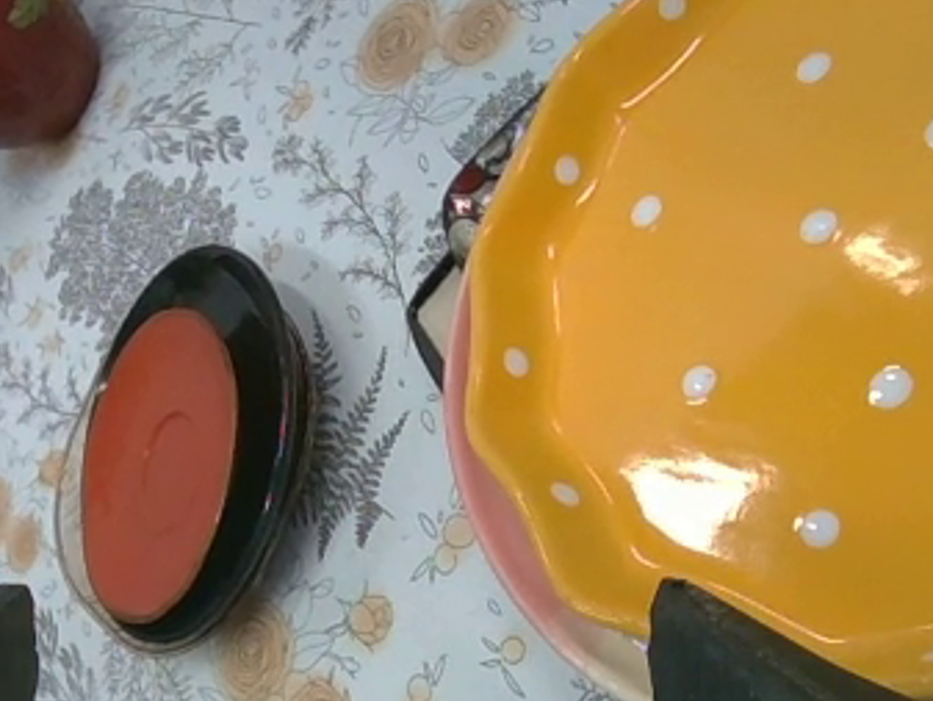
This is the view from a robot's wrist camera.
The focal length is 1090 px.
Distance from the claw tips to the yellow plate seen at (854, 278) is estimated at 13.9 centimetres.
